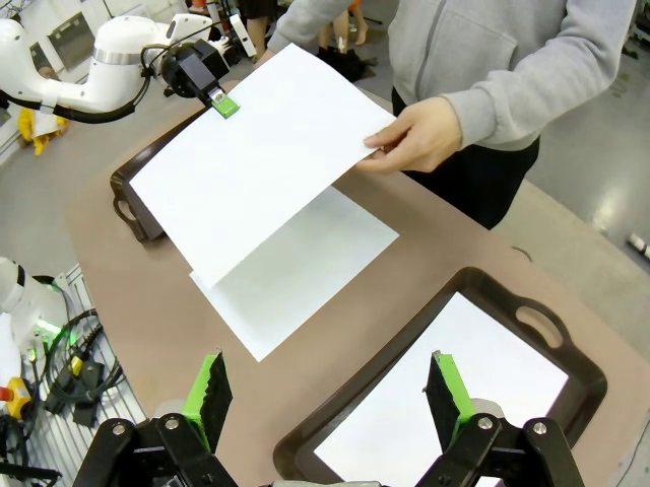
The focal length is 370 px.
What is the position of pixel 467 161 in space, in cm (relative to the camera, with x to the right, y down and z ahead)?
(29.1, -19.3, 70.6)

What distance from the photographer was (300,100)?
1.469 feet

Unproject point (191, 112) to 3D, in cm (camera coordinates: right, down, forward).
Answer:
(-36.2, -38.1, 88.0)

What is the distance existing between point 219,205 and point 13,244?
2.949 meters

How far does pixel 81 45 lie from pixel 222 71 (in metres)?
4.032

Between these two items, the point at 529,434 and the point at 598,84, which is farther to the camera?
the point at 598,84

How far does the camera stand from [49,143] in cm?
285.8

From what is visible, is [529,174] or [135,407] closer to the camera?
[135,407]

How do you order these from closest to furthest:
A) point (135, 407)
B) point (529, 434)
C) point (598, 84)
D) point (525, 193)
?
point (529, 434), point (598, 84), point (135, 407), point (525, 193)

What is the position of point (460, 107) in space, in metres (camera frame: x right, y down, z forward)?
(0.155, -0.172, 0.382)

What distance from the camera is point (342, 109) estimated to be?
1.440 ft

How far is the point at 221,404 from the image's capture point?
127 mm

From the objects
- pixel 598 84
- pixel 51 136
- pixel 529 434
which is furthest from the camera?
pixel 51 136

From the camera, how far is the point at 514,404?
0.410 metres

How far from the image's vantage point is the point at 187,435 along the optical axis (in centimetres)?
8.6

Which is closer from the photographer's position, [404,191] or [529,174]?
[404,191]

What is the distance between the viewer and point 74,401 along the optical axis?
0.585 m

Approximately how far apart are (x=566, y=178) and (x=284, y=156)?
1817 mm

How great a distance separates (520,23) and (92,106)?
699mm

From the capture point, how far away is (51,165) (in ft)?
8.521

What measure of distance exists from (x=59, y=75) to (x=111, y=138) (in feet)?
5.365

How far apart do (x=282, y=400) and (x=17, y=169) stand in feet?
13.391

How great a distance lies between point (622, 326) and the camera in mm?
1212
